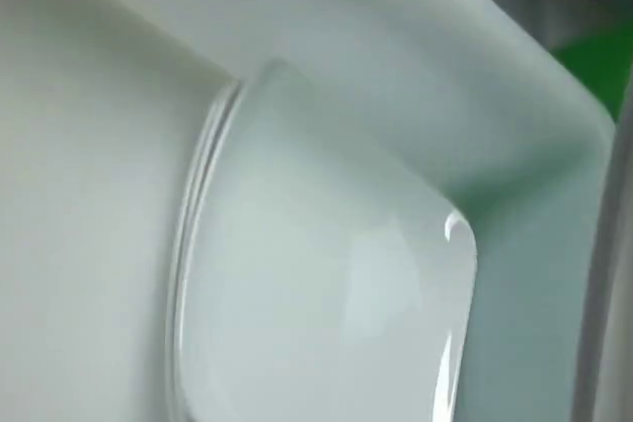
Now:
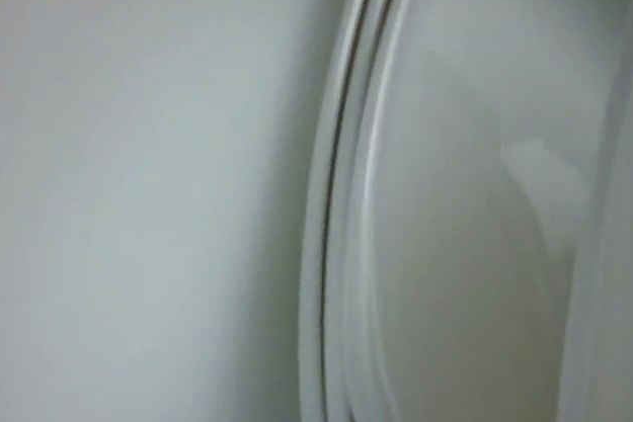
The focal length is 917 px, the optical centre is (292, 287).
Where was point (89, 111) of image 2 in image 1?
[60, 281]
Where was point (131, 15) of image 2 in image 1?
[77, 234]
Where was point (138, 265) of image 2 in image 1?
[85, 346]
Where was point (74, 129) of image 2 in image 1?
[53, 290]
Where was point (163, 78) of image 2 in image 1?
[94, 259]
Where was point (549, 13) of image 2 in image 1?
[309, 193]
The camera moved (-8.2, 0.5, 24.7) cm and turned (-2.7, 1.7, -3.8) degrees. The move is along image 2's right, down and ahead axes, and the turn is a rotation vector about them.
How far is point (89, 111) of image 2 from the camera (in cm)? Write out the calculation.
Same point in image 1: (60, 281)
Lens distortion: small
With the camera's turn undone = (60, 281) rotated by (2.7, -1.7, 3.8) degrees = (33, 221)
Shift in y = 221 - 111 = 110 px
Pixels from centre = 221 - 287 = -66 px
Depth = (focal length * move down - pixels from centre * move ahead) / shift = (917 * 0.5 - (-66) * 24.7) / 110 = (458.5 - (-1630.2)) / 110 = 2088.7 / 110 = 19.0 cm
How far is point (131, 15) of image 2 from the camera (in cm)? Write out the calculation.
Same point in image 1: (77, 234)
Lens distortion: small
With the camera's turn undone = (77, 234) rotated by (2.7, -1.7, 3.8) degrees = (53, 175)
Shift in y = 175 - 15 = 160 px
Pixels from centre = 175 - 287 = -112 px
Depth = (focal length * move down - pixels from centre * move ahead) / shift = (917 * 0.5 - (-112) * 24.7) / 160 = (458.5 - (-2766.4)) / 160 = 3224.9 / 160 = 20.2 cm
